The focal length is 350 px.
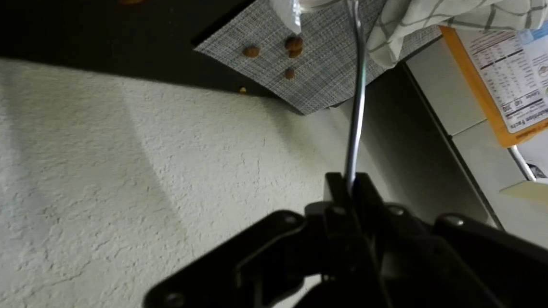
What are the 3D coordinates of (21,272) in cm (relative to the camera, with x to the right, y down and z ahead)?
(-13.6, 6.4, 19.3)

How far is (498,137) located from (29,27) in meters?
0.43

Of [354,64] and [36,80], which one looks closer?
[36,80]

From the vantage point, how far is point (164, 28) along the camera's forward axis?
277 millimetres

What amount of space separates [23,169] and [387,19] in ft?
1.16

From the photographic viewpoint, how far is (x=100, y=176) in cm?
25.3

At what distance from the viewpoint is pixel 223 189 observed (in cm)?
33.9

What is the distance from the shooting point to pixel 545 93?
38.4 cm

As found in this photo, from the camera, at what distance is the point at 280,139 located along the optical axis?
1.534 feet

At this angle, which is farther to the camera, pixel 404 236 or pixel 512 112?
pixel 512 112

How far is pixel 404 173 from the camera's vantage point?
31.36 inches

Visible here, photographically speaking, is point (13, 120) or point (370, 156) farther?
point (370, 156)

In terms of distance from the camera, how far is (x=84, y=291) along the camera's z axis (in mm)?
210

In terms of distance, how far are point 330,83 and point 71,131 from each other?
346mm

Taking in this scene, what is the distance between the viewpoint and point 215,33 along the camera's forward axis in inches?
11.89

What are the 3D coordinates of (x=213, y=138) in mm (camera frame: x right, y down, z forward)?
(-62, -16, 366)

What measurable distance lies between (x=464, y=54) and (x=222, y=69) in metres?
0.27

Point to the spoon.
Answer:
(358, 87)
